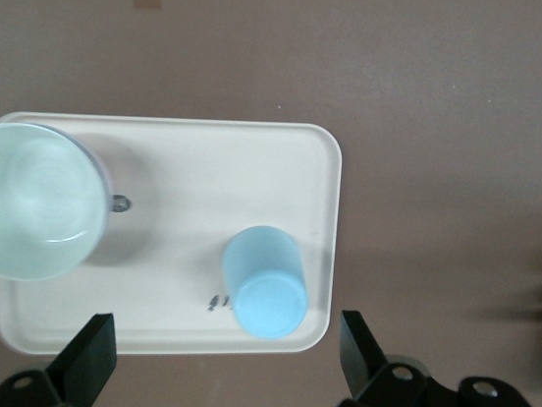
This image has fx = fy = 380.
Query: width of the light blue cup @ (262, 264)? In millimetres, please. Use a full sentence.
Result: For the light blue cup @ (262, 264), the width is 60 millimetres.
Query: How far does the camera sit from the tray @ (201, 181)? In millimetres, please. Use a full sentence.
Result: The distance from the camera to the tray @ (201, 181) is 342 millimetres.
Query: Measure longest side of the light blue cup @ (262, 264). In millimetres, please. Use a full sentence.
Result: In real life, the light blue cup @ (262, 264) is about 96 millimetres long.
Query: How far does the light blue cup @ (262, 264) lie from the point of view of this shot? In millimetres, please. Use a full sentence.
Result: The camera's distance to the light blue cup @ (262, 264) comes out to 290 millimetres.
Query: If you stretched a string from the light blue cup @ (262, 264) straight to the tray @ (201, 181), how long would it be? In millimetres, please. Use a full sentence.
Result: In the real scene, the light blue cup @ (262, 264) and the tray @ (201, 181) are separated by 97 millimetres, point to point.
